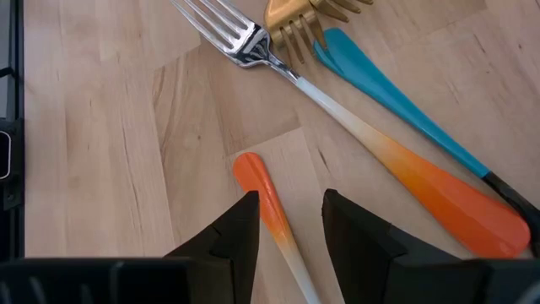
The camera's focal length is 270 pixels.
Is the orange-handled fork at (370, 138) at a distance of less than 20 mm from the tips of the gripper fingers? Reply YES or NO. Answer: NO
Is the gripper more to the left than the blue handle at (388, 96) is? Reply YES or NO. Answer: YES
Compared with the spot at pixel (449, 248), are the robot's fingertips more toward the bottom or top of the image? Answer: top
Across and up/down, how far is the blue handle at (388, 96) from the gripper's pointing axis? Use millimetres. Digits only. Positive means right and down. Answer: [44, -37]
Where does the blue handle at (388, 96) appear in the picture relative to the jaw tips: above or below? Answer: above
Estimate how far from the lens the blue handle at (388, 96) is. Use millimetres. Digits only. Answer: 124
